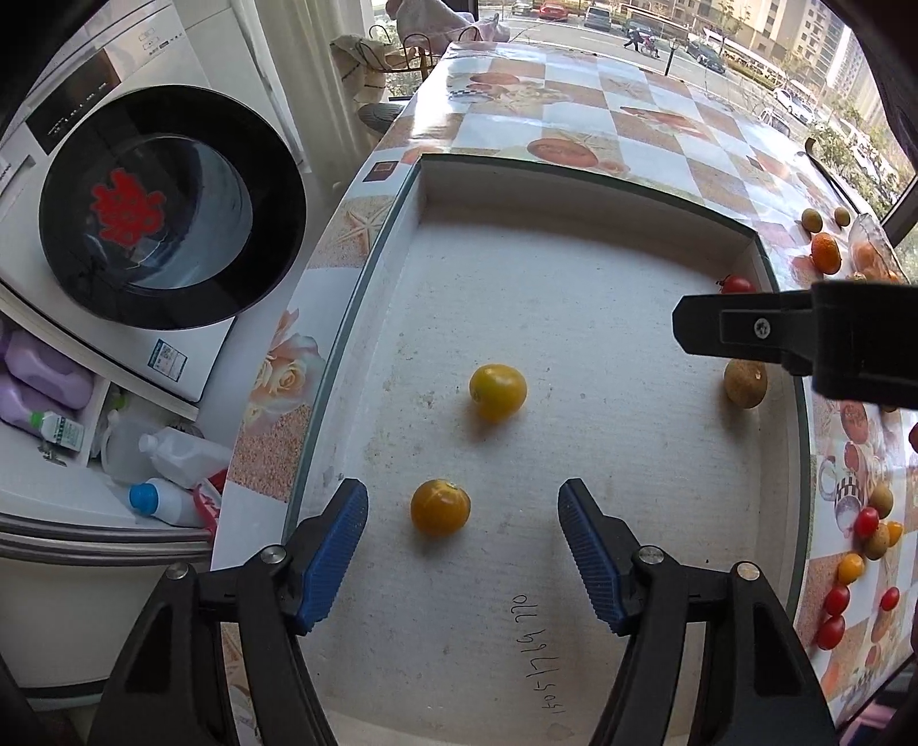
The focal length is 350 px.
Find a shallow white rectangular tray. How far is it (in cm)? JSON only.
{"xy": [574, 195], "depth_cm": 16.8}
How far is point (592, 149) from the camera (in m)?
0.21
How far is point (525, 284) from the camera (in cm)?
16.7
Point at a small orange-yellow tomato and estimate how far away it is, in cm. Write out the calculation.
Location: (440, 506)
Edges: (412, 495), (465, 523)
Span in pixels = √((465 − 412)² + (523 − 495)²) = 60 px
True span ≈ 2.1 cm
Depth = focal length × true span ÷ span in pixels = 350 × 2.1 ÷ 60 = 12.2 cm
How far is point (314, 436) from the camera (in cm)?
11.7
